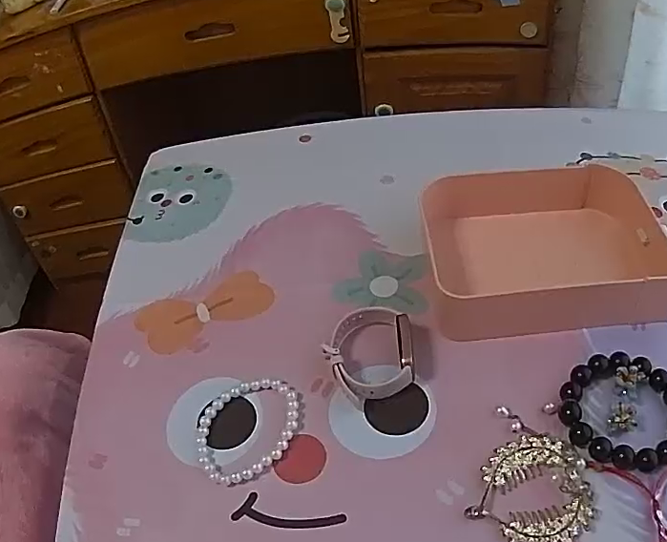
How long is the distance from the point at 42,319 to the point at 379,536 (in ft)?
4.273

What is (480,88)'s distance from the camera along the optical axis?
3.413ft

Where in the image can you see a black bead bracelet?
(627,410)

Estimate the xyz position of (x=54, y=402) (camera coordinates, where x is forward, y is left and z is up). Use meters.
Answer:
(0.634, 0.336, -0.142)

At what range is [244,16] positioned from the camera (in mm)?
948

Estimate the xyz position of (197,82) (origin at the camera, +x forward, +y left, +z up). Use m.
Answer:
(1.153, 0.283, 0.395)

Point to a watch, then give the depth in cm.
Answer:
(374, 353), 40.1 cm

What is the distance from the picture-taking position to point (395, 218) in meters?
0.496

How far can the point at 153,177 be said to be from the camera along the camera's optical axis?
59.2 cm

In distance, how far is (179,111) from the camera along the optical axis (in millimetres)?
1225

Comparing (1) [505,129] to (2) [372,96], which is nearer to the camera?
(1) [505,129]

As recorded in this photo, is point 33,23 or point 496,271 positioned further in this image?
point 33,23

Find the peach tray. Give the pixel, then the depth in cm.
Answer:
(551, 299), 36.9 cm

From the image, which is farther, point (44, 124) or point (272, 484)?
point (44, 124)

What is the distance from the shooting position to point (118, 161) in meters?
1.158

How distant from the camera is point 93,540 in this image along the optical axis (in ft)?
1.078

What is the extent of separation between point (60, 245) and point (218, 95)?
0.527m

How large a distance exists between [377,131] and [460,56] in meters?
0.501

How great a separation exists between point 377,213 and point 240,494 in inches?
10.42

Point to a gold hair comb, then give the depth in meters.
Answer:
(536, 494), 0.313 meters

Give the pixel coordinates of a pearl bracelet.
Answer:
[250, 429]

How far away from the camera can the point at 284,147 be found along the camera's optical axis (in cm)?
59.3
